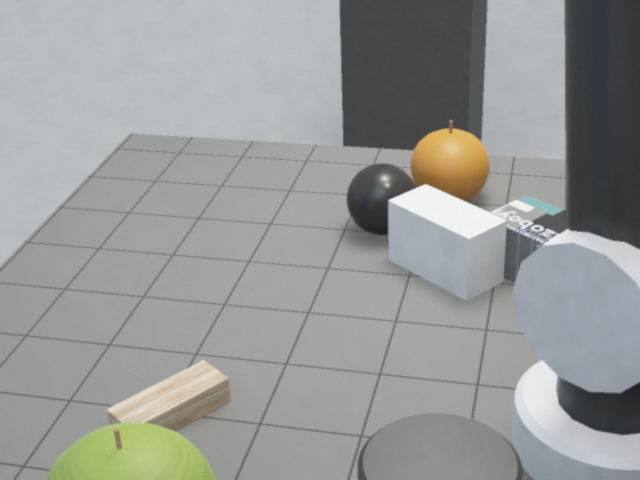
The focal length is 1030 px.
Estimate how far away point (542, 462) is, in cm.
51.6
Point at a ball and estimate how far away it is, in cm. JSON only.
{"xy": [376, 195], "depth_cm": 73.4}
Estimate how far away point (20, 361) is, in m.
0.641
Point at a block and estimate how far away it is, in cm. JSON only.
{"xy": [447, 241], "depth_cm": 67.8}
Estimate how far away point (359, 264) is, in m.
0.730
